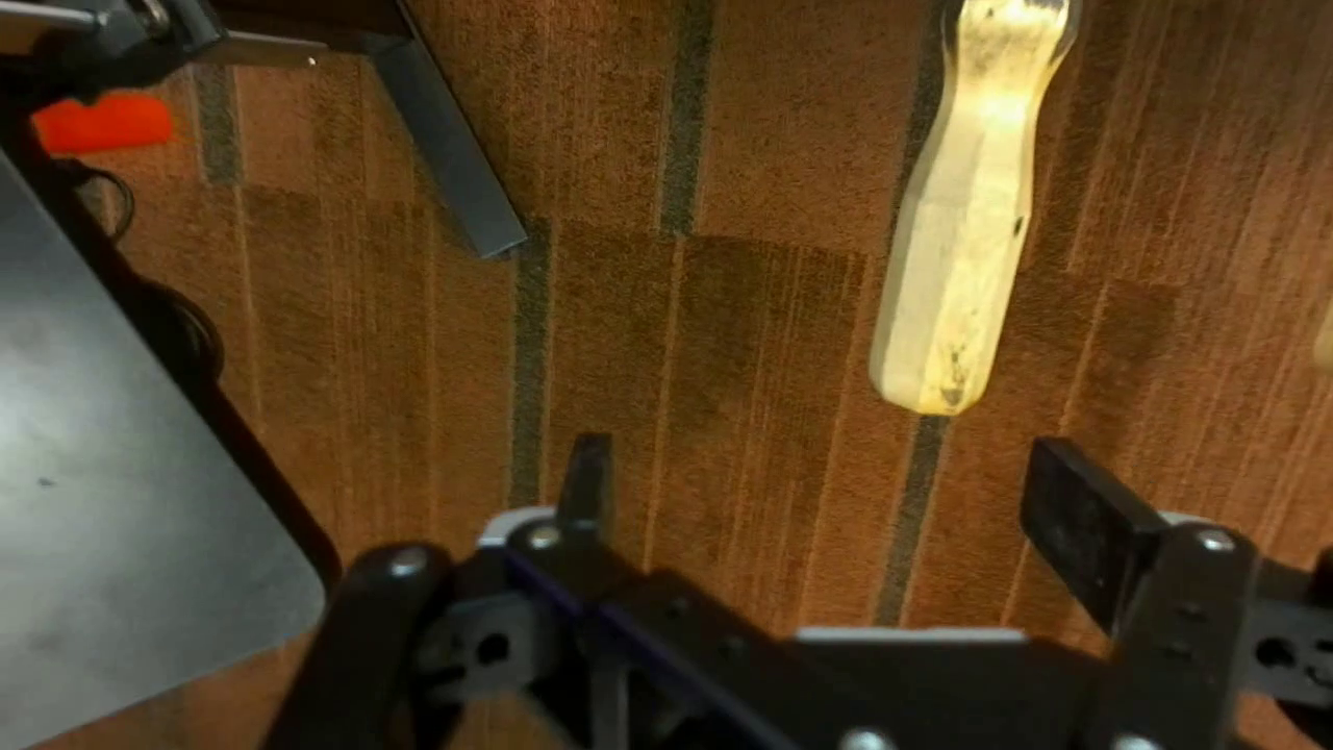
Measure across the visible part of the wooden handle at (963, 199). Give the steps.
Real size ≈ 3.6 cm
Edge pixels: (907, 185), (1031, 216)
Size in pixels = √((1031 - 907)² + (216 - 185)²) = 128 px
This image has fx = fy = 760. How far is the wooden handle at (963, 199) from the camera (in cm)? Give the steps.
Distance = focal length × real size / size in pixels = 760 × 3.6 / 128 = 21.4 cm
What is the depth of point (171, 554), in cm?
24.9
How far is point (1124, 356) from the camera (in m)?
1.15
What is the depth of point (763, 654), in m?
0.08
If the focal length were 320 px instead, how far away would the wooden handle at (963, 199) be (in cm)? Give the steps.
Distance = focal length × real size / size in pixels = 320 × 3.6 / 128 = 9.0 cm
